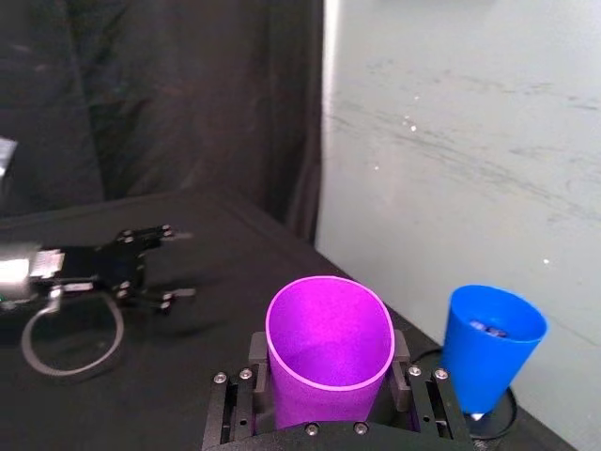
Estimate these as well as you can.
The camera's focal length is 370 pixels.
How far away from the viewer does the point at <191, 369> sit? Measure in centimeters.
41.1 cm

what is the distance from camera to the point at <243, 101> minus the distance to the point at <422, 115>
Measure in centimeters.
11.2 cm

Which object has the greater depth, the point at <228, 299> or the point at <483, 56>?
the point at <483, 56>

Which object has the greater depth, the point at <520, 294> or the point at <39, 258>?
the point at <520, 294>

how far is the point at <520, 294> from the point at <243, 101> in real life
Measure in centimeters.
68.1 cm

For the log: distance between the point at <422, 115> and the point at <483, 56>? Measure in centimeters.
15.1 cm

